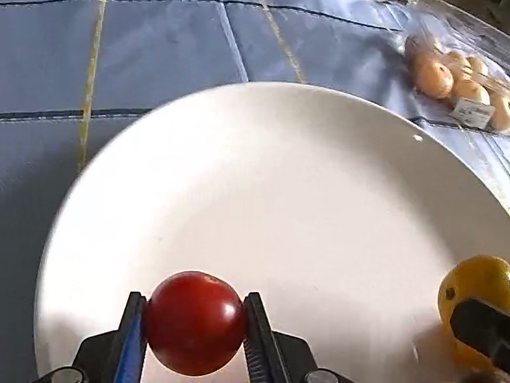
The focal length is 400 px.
Estimate the distance from the camera to the white plate. In millimeters, please. Number only.

208

Ignore everything else; how wide is the red tomato at (195,316) (millimeters)? Number only.

30

